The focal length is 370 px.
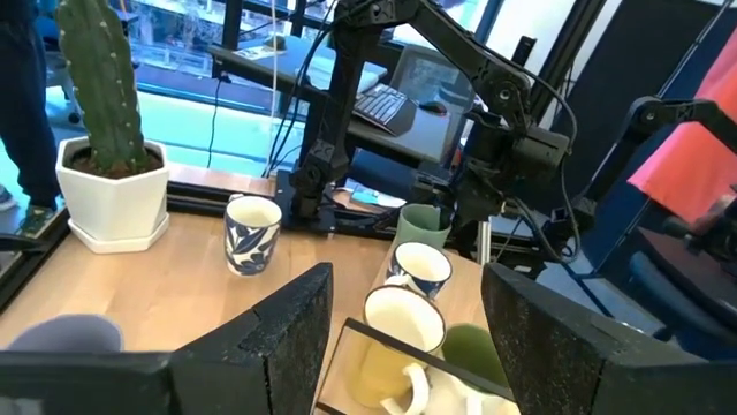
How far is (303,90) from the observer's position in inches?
42.12

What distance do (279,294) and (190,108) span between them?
3431 mm

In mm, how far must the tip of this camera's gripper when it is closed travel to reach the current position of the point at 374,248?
664

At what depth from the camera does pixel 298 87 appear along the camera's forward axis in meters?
1.06

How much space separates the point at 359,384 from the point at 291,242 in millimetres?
351

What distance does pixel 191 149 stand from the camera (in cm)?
253.0

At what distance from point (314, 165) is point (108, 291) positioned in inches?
14.08

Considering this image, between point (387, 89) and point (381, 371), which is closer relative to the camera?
point (381, 371)

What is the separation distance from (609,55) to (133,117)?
3.14 meters

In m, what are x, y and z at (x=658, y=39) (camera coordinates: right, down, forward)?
(1.928, -1.154, 2.484)

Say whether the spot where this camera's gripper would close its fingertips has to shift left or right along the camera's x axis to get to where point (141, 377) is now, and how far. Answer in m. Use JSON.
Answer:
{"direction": "left", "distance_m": 0.032}

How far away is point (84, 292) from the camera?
1.623 ft

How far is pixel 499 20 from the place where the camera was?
325.9 centimetres

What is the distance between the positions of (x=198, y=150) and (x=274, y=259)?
7.223ft

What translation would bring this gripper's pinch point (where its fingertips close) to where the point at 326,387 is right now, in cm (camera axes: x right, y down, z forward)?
(-6.3, 18.7, 32.3)

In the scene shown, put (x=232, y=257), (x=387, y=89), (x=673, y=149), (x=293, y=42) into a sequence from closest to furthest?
(x=232, y=257), (x=293, y=42), (x=387, y=89), (x=673, y=149)

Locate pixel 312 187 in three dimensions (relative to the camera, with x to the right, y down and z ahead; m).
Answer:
(-0.110, -0.044, 0.695)

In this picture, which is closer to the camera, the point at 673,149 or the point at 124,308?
the point at 124,308

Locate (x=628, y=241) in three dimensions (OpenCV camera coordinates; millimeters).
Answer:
(1715, 203, 2471)

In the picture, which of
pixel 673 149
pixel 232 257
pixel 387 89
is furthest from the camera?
pixel 673 149

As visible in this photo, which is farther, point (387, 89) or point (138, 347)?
point (387, 89)

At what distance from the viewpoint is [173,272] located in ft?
1.86

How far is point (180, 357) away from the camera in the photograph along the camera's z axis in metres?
0.04

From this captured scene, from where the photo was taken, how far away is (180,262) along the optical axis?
58.8 cm

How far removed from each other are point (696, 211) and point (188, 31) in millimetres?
3749

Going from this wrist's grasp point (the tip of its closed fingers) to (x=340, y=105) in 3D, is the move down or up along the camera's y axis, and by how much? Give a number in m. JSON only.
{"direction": "up", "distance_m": 0.189}

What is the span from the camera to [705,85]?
7.025 ft
